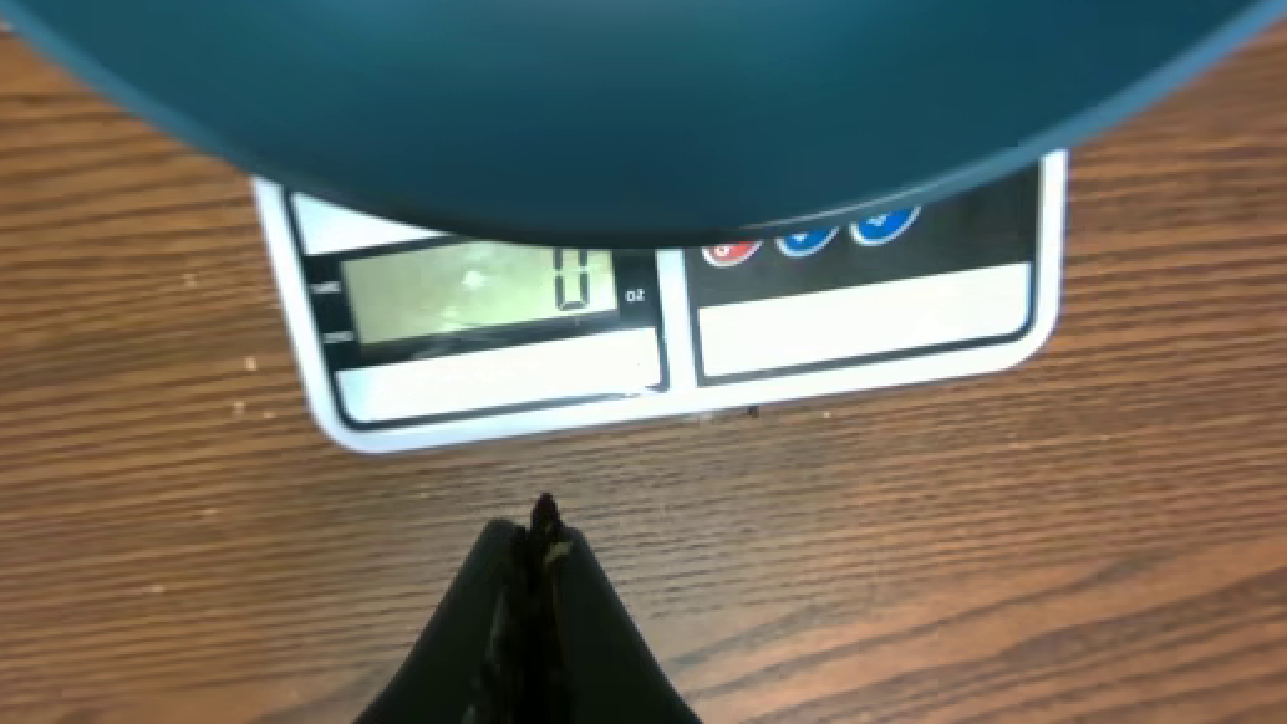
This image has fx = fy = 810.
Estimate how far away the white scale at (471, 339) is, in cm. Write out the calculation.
Actual size ≈ 15.3 cm
Opposite edges: (286, 317), (1058, 291)
Size in the image = sqrt((1058 - 286)^2 + (317 - 291)^2) = 772 px
Distance from the camera = focal length * actual size / size in the image = 810 * 15.3 / 772 = 16.1 cm
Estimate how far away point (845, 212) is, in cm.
7.2
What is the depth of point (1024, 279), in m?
0.157
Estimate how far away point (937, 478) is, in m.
0.183
